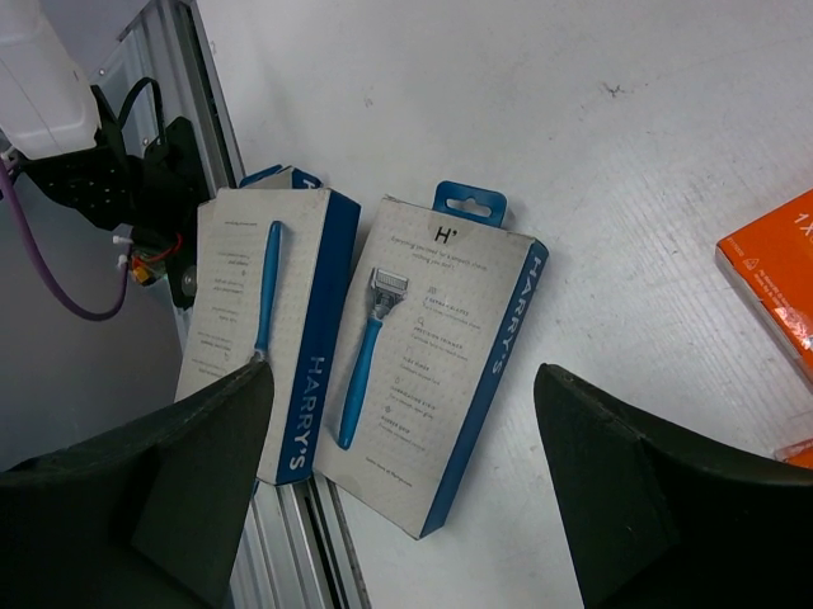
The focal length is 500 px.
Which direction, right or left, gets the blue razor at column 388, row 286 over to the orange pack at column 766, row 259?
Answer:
right
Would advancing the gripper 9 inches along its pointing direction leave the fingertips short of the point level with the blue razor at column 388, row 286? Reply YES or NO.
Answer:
NO
